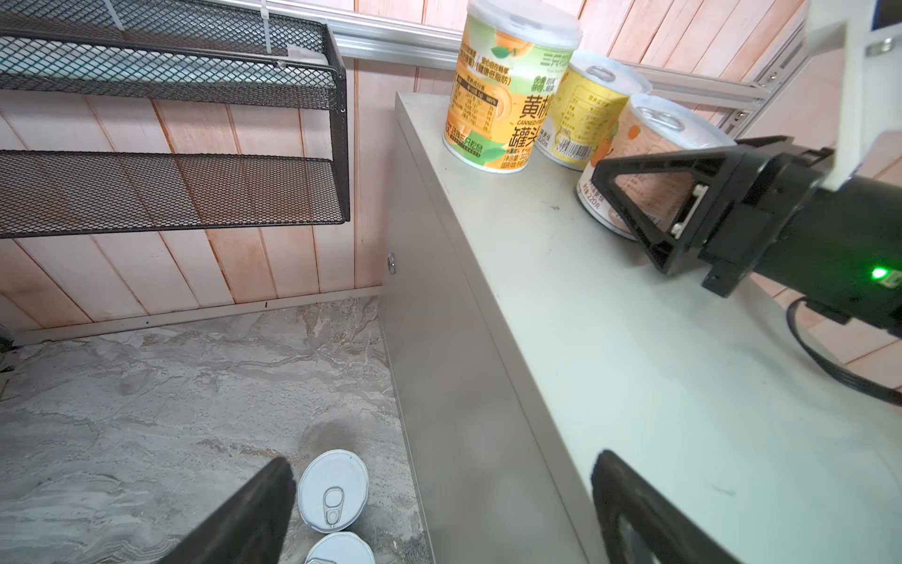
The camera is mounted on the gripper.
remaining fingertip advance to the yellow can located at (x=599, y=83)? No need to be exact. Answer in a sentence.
Looking down the gripper's axis, the fingertips are behind the yellow can located at (x=599, y=83) by 21 cm.
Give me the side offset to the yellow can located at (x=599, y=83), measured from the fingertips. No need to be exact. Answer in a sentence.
To line the gripper up with the yellow can located at (x=599, y=83), it needs to move 12 cm right.
